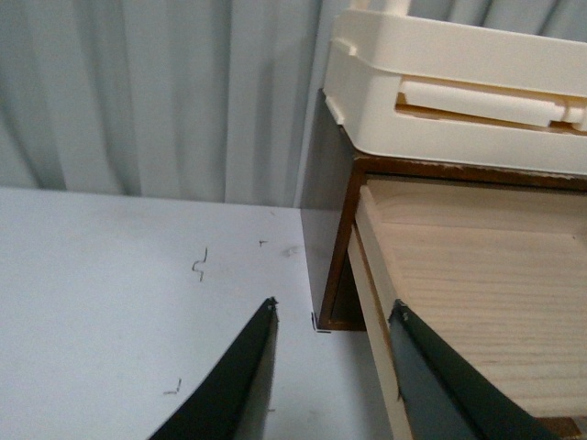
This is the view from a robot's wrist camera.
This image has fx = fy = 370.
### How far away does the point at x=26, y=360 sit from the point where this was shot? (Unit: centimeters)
34.7 cm

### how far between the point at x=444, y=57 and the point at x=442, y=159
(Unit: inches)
3.1 in

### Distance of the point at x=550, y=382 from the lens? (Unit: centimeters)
23.4 cm

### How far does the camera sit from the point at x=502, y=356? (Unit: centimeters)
25.6 cm

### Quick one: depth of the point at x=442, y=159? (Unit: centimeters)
30.4 cm

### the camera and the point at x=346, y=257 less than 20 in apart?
yes

